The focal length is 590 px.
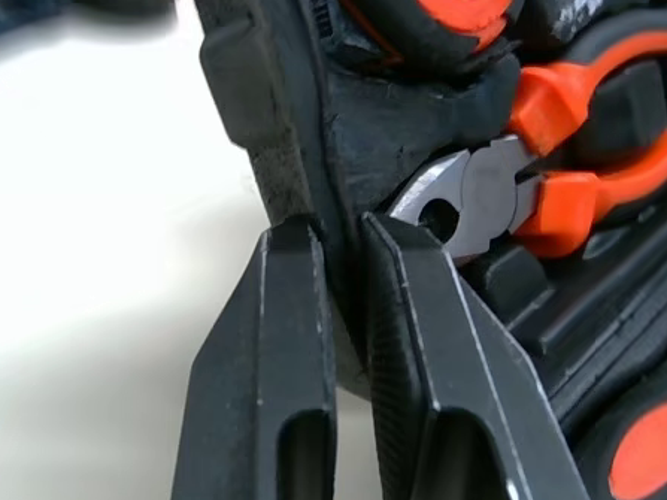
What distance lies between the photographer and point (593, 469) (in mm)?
103

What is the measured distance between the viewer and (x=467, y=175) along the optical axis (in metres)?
0.118

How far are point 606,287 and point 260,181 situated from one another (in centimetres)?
8.0

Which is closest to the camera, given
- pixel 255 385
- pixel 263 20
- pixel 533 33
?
pixel 255 385

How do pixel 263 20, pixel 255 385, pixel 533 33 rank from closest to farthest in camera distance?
pixel 255 385, pixel 263 20, pixel 533 33

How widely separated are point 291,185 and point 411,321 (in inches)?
1.31

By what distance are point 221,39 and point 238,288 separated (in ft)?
0.133

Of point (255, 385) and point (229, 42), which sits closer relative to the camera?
point (255, 385)

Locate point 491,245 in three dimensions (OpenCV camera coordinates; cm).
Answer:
(3.4, -0.1, 12.6)

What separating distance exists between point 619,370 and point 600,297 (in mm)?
16

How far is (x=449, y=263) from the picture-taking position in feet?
0.247

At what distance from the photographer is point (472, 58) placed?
11.4 cm

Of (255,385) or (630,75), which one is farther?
(630,75)

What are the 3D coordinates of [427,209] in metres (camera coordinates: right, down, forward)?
(0.018, -0.008, 0.112)

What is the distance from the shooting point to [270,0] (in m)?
0.085

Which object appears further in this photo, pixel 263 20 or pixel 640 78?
pixel 640 78

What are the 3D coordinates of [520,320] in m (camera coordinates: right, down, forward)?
(0.039, 0.015, 0.123)

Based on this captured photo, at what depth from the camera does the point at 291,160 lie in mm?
88

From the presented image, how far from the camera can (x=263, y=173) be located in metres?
0.093

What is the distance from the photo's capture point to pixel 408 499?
6.6 cm

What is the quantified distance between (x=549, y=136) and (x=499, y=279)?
0.118 ft

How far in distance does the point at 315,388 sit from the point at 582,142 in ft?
0.373

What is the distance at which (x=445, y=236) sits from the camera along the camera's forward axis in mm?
116
